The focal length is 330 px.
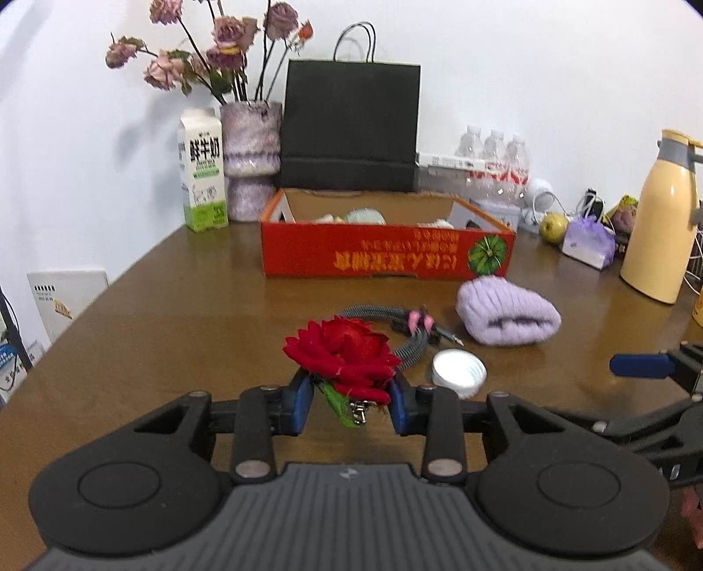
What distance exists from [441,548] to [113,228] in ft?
3.16

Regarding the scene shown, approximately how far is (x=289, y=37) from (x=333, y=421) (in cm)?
59.9

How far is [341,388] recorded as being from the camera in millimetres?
125

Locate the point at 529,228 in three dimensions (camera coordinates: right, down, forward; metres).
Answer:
(0.444, -0.159, 0.714)

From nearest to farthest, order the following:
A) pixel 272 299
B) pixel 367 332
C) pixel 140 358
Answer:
pixel 367 332 → pixel 140 358 → pixel 272 299

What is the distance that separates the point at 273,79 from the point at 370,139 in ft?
0.90

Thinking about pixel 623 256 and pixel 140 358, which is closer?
pixel 140 358

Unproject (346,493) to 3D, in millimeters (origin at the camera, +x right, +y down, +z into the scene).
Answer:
(-1, 37, 53)

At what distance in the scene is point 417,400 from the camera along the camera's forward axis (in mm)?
107

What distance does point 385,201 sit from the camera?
587 millimetres

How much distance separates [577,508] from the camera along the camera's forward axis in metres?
0.04

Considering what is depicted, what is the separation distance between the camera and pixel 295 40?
0.39 m

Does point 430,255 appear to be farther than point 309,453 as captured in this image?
Yes

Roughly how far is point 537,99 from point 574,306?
0.59 m

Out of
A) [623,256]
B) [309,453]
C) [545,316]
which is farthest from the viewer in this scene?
[623,256]

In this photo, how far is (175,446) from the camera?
0.201 ft

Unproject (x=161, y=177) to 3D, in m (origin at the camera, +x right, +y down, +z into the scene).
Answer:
(-0.459, -0.281, 0.669)

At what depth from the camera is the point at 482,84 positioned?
61.1 cm

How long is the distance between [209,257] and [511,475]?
18.92 inches

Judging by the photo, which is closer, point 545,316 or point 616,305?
point 545,316

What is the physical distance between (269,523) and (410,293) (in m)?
0.35

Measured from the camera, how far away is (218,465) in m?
0.17

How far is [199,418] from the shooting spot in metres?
0.08
